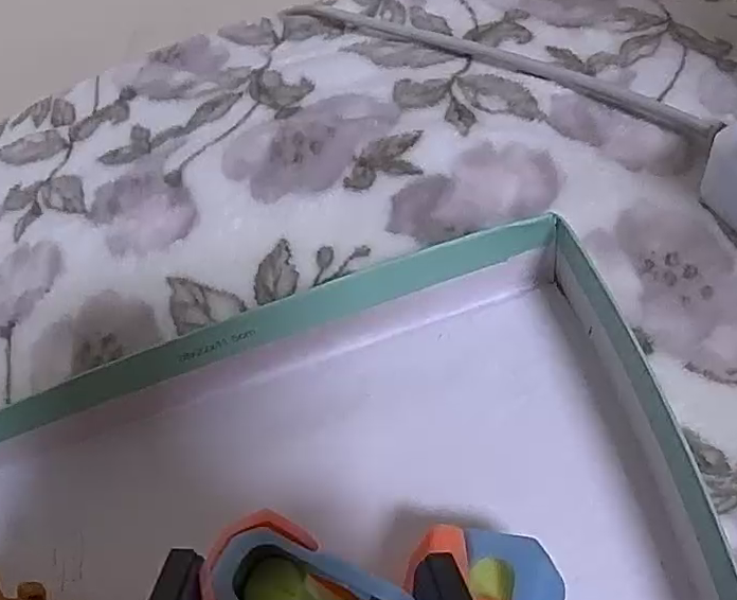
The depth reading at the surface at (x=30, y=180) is 310 mm.
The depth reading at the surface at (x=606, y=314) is 178 mm.
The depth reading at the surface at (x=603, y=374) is 189 mm.
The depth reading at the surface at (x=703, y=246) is 212 mm.
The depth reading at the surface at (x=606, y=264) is 215 mm.
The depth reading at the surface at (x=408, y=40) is 304 mm.
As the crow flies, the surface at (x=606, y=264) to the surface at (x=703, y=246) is 39 mm.
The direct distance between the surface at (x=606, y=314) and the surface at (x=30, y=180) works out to 287 mm.
